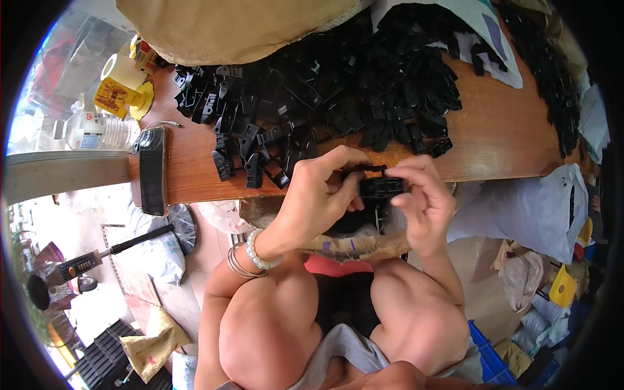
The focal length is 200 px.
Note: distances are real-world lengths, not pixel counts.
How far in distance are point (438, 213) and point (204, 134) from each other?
1.106 feet

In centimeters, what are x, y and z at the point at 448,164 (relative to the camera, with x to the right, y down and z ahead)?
(21.6, -4.5, 25.2)

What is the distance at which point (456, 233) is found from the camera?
0.728 metres

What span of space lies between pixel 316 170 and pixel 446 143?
0.703 ft

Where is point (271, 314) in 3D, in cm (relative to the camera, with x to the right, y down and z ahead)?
(-3.8, 12.4, 17.6)

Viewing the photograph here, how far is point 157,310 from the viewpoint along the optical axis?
1026mm

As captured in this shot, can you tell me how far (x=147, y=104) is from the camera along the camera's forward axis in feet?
0.907

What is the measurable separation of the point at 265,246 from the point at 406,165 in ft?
0.562

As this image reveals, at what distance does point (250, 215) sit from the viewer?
1.082 ft

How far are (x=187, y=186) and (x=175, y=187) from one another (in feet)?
0.093

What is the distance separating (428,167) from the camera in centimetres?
17.2

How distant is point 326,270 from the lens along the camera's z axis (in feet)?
1.607

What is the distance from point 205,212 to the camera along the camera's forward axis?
61.4 centimetres

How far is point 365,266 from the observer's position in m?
0.520

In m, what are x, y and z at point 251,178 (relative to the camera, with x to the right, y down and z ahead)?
(-0.078, -0.021, 0.265)

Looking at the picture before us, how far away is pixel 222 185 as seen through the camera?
291 millimetres
